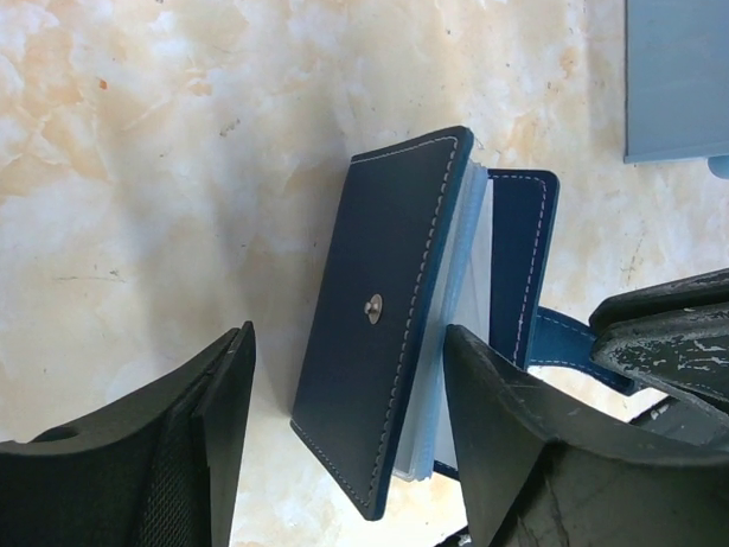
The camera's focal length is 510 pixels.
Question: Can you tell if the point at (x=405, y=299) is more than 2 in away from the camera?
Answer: yes

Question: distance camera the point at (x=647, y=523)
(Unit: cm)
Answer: The point at (x=647, y=523) sits about 5 cm away.

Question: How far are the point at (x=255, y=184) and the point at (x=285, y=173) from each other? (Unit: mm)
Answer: Close to 12 mm.

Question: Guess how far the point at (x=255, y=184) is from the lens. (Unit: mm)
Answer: Somewhere near 182 mm.

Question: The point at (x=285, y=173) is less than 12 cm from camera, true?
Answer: no

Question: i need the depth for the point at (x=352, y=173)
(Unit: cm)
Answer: Maybe 20 cm.

